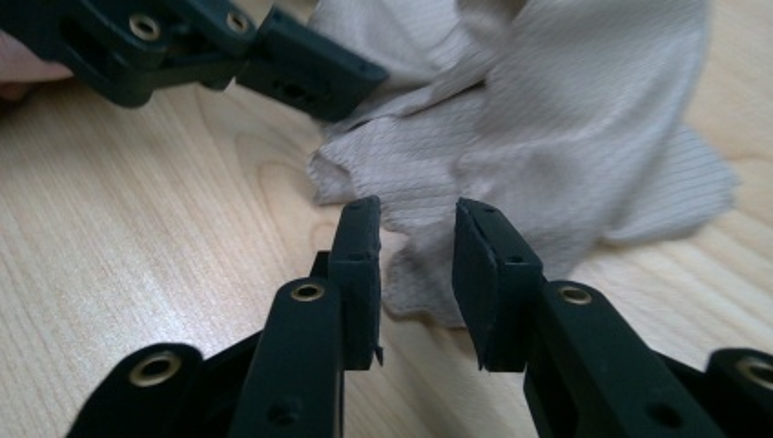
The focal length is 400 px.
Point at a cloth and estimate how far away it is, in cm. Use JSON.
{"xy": [522, 117], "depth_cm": 11.3}
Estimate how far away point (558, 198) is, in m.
0.10
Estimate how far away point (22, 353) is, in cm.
10.5
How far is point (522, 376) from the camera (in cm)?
10.4
